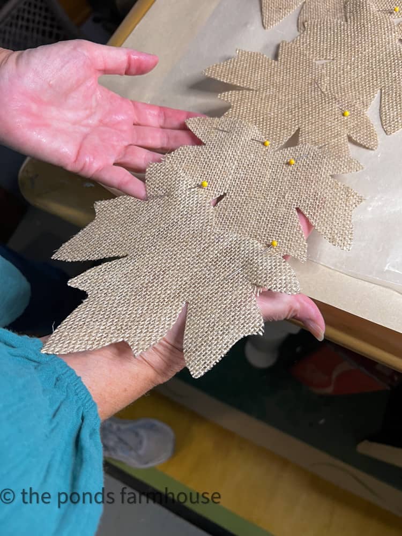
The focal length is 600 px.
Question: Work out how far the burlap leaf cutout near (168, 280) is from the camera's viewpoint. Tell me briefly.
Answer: Looking through the camera, the burlap leaf cutout near (168, 280) is about 458 millimetres away.

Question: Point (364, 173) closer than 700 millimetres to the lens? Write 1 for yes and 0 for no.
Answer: 1

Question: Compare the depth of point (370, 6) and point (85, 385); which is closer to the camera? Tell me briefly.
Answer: Of point (370, 6) and point (85, 385), the shallower in depth is point (85, 385).

